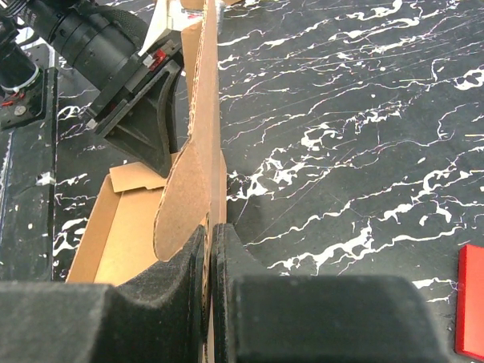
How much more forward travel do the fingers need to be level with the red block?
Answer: 0.3 in.
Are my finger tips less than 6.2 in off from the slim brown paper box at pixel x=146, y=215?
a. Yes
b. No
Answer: b. No
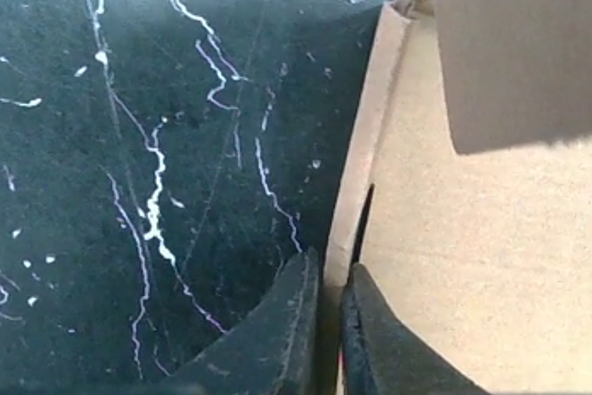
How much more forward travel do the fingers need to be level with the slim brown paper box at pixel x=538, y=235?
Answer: 0.7 in.
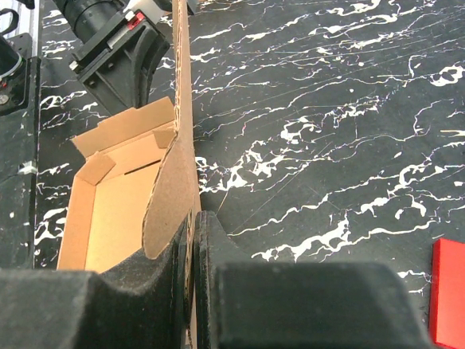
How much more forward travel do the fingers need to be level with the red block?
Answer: 0.6 in.
